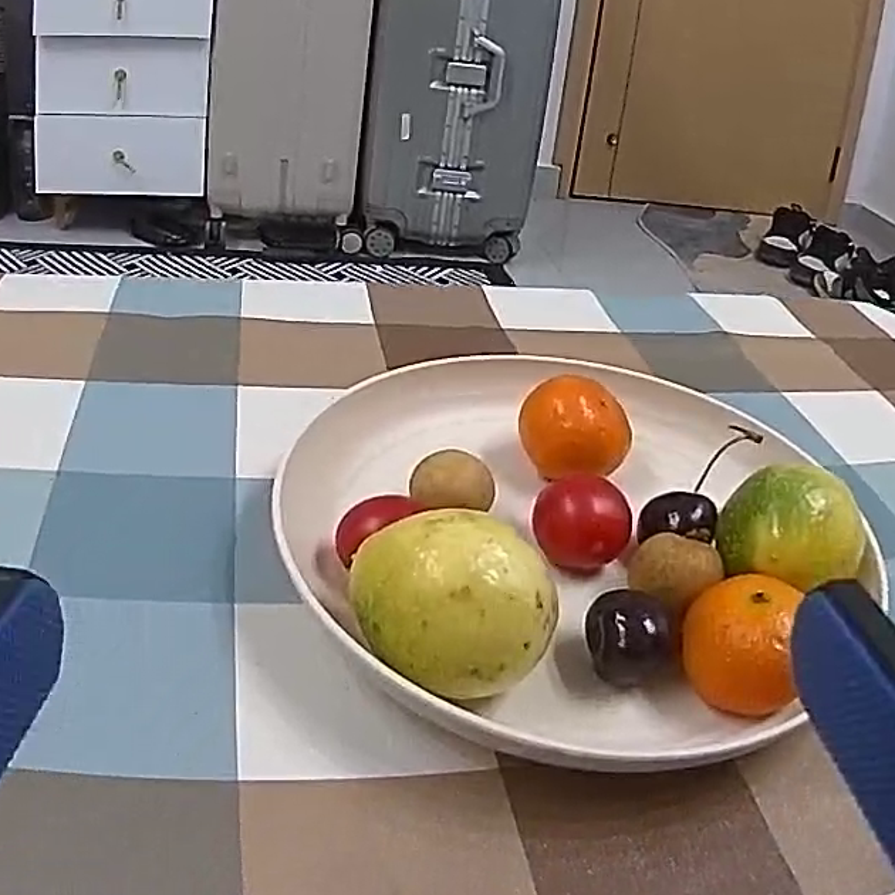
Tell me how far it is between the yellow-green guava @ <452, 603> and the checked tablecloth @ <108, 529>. About 0.153 meters
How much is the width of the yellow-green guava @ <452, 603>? About 0.061 meters
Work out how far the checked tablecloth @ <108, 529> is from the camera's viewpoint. About 0.317 meters
